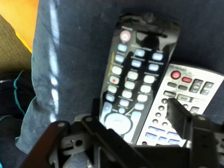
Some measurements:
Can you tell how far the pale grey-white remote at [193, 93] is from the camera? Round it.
Approximately 7 inches.
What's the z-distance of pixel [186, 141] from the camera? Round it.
Approximately 8 inches.
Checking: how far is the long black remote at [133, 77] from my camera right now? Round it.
Approximately 6 inches.
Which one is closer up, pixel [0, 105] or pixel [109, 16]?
Pixel [109, 16].
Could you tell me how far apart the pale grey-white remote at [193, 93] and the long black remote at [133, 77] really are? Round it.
Approximately 3 inches.
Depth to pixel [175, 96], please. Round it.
Approximately 7 inches.
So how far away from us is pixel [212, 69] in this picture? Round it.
Approximately 7 inches.
